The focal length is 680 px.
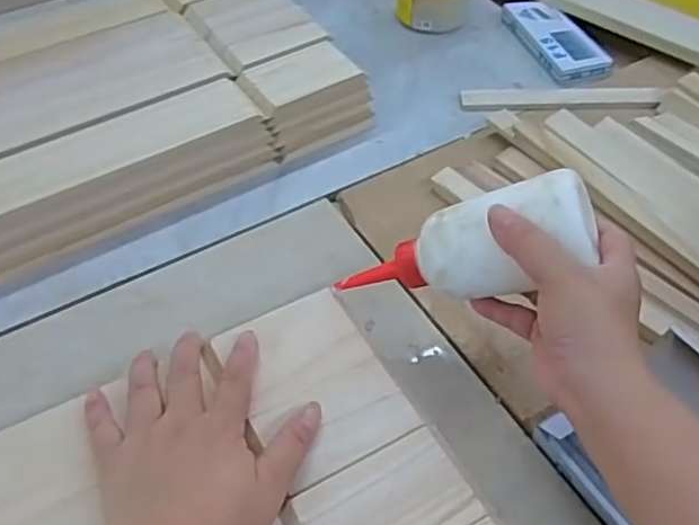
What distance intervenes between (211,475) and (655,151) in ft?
1.387

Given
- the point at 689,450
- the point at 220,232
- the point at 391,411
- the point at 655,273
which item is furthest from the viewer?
the point at 220,232

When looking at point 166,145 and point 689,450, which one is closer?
point 689,450

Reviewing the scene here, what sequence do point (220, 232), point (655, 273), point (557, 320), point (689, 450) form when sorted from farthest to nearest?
point (220, 232), point (655, 273), point (557, 320), point (689, 450)

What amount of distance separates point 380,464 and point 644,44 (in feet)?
1.809

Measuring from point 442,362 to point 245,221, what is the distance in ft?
0.654

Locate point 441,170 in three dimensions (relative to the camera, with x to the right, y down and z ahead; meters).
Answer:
(0.075, -0.076, 0.567)

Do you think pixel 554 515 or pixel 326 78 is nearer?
pixel 554 515

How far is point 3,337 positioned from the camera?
47.1 centimetres

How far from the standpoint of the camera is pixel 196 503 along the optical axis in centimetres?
30.7

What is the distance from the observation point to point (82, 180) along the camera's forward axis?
0.495m

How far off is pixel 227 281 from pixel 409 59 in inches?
12.78

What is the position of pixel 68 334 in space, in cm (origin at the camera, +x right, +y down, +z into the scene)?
(-19.6, 5.0, 47.3)

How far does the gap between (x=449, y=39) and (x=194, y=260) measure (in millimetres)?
378

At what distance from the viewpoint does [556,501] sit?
15.59 inches

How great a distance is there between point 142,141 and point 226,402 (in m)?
0.247

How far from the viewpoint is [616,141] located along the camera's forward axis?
549 millimetres

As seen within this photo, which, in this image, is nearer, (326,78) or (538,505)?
(538,505)

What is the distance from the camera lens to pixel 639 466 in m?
0.298

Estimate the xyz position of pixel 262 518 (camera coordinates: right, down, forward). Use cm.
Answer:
(-4.2, 12.4, 32.9)

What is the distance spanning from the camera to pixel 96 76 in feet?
1.889

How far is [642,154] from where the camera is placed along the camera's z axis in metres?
0.542

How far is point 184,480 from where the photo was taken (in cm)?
31.9
